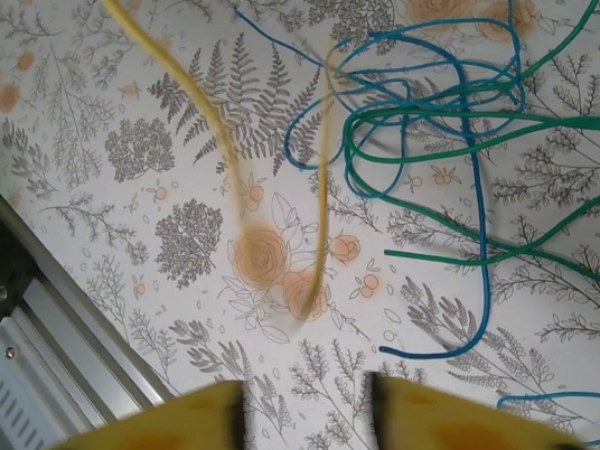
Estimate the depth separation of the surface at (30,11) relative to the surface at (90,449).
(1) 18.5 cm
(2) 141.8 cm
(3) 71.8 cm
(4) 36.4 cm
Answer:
(4)
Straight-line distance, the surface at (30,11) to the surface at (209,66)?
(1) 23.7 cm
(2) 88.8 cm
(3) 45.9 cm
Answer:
(1)
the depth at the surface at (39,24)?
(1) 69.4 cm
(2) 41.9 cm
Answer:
(2)
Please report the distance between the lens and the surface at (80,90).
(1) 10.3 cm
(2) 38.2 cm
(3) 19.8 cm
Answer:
(2)
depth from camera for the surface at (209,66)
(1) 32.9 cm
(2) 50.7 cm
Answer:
(1)
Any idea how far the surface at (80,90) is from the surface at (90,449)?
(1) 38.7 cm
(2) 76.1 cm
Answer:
(1)
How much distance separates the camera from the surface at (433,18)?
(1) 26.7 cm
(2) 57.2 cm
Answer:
(1)
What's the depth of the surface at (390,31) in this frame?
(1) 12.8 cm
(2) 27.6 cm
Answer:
(2)
